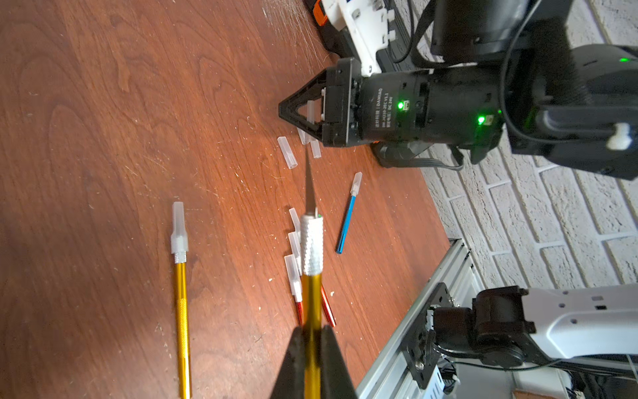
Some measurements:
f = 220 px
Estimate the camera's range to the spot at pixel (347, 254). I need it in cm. 32.0 cm
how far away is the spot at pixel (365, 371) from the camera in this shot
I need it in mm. 287 mm
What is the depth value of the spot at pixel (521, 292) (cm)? 30.1 cm
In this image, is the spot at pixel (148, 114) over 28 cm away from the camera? no
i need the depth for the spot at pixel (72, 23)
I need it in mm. 187 mm
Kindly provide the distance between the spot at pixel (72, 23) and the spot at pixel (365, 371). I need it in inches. 17.6 in
